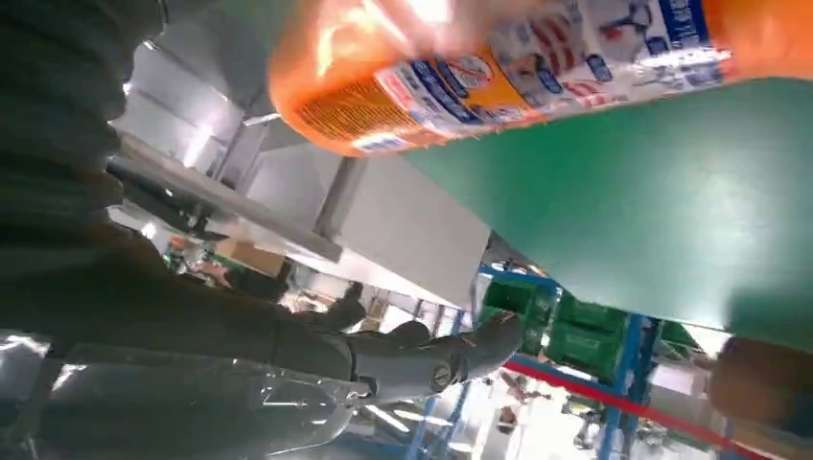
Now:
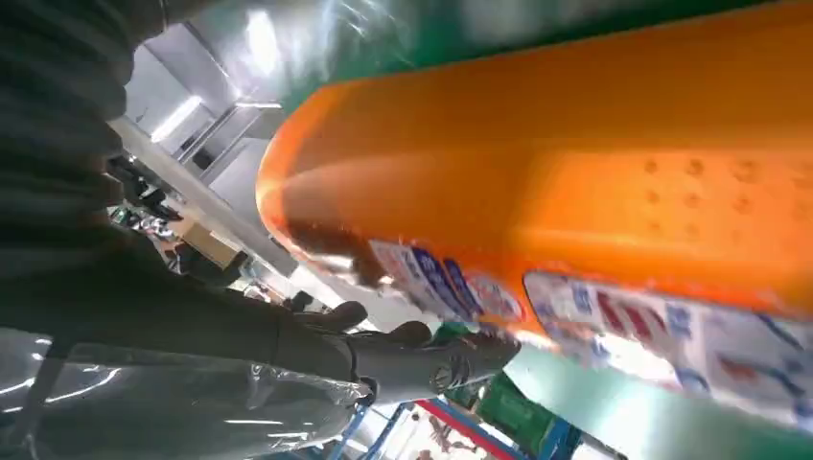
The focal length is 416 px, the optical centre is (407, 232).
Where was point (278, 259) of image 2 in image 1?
[323, 246]
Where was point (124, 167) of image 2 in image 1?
[166, 203]
